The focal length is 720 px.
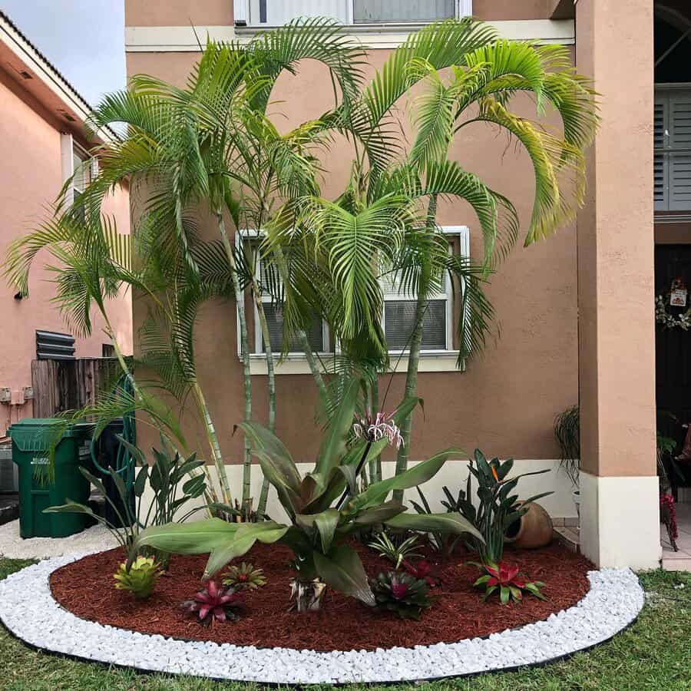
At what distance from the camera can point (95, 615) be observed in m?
4.14

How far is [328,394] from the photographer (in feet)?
17.0

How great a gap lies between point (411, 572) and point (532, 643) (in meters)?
0.96

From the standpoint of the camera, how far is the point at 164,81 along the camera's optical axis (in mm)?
6113

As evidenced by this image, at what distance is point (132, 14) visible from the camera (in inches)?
239

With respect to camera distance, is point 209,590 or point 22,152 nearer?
point 209,590

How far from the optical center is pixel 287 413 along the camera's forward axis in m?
6.14

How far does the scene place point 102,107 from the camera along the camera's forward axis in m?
5.25

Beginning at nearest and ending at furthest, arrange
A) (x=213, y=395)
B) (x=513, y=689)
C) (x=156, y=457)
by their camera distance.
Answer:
1. (x=513, y=689)
2. (x=156, y=457)
3. (x=213, y=395)

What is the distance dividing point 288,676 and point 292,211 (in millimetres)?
2765

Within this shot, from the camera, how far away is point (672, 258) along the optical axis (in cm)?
727

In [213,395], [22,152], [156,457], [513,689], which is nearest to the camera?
[513,689]

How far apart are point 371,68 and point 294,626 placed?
453 cm

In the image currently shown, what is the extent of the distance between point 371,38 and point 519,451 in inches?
148

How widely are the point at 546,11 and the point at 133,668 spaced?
584 centimetres

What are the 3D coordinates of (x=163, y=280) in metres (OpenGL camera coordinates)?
(-1.39, 0.50, -5.49)

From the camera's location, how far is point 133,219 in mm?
5969

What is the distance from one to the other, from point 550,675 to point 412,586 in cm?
86

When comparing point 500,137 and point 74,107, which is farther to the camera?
point 74,107

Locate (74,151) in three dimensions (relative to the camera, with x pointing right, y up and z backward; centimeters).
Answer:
(-423, 302, -1120)

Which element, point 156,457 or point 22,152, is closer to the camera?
point 156,457

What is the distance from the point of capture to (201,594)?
4.05m

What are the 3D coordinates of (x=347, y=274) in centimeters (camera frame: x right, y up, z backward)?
(1, 40, -400)
